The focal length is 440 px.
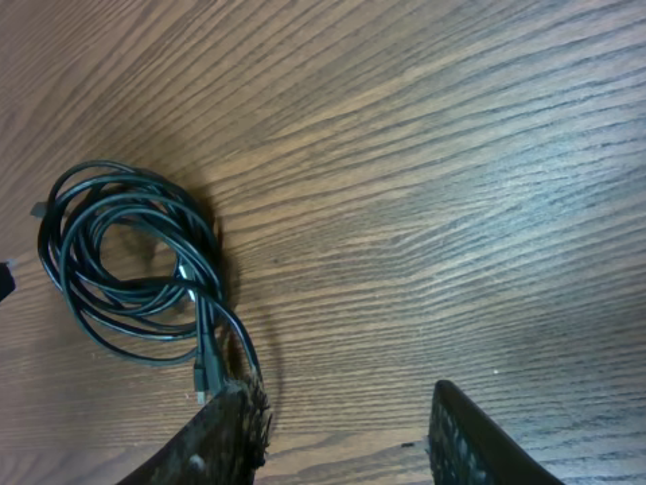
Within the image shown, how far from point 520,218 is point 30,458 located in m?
0.443

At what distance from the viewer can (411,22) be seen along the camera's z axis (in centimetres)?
19.9

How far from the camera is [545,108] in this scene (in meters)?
0.171

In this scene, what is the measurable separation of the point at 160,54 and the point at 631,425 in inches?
12.63

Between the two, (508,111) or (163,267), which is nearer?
(508,111)

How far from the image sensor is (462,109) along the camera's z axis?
0.189 meters

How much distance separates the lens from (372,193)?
21.4cm

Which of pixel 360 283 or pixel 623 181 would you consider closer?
pixel 623 181

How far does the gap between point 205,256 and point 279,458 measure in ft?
0.402

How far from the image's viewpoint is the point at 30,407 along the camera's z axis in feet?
1.276

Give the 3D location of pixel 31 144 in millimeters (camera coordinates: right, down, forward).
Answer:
(-237, -80, 370)

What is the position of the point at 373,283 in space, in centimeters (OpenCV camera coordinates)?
(2.5, 2.0, 21.5)

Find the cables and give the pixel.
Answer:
(128,263)

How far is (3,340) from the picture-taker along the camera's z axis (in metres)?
0.408

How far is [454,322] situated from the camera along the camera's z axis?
19.5 centimetres

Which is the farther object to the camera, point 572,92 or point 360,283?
point 360,283

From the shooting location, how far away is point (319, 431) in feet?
0.775

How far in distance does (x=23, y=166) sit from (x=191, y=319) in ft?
0.727
